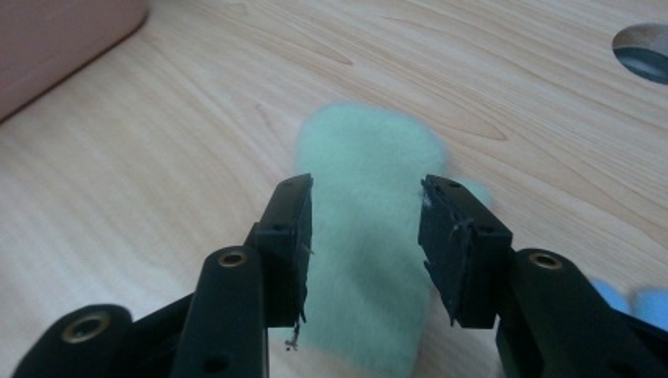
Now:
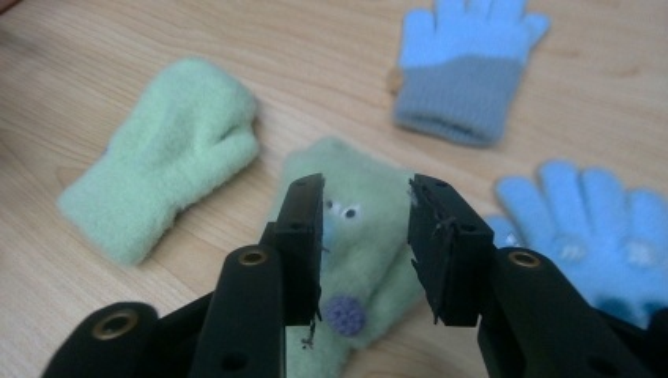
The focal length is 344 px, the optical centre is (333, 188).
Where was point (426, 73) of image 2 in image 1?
out of view
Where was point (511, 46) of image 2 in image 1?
out of view
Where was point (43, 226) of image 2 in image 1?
out of view
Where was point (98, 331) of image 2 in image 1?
on the gripper
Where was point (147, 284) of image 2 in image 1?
out of view
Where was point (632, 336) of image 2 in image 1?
on the gripper
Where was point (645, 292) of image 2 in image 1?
out of view
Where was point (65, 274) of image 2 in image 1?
out of view
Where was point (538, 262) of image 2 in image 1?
on the gripper
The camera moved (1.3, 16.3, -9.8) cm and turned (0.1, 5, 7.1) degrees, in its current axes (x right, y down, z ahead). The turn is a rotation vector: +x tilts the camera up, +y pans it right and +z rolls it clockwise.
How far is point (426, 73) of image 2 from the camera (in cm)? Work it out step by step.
In image 1: out of view, so can't triangulate
Depth by eye ≈ 19.9 cm
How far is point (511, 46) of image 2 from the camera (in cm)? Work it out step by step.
In image 1: out of view, so can't triangulate
Depth by eye ≈ 20.3 cm
